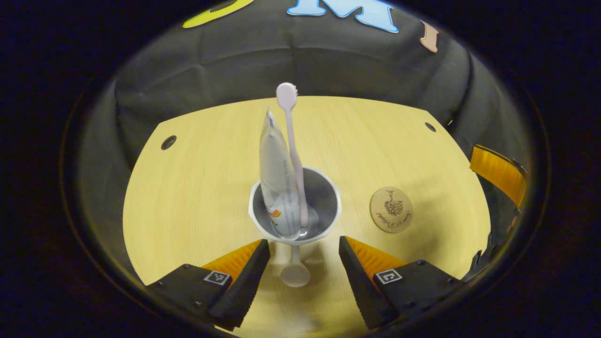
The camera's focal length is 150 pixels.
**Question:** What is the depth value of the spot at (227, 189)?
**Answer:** It's roughly 9.0 in from the lens.

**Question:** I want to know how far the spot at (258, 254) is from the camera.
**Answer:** Depth: 4.0 in.

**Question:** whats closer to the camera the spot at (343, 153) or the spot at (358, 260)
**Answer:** The spot at (358, 260) is nearer.

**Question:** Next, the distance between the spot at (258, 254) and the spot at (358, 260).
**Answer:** Roughly 3.1 in in a straight line.

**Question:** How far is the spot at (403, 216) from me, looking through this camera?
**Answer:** Maybe 8.1 in.

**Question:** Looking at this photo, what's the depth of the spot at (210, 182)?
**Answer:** 9.3 in from the camera.

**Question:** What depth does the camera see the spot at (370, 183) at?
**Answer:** Around 9.4 in.

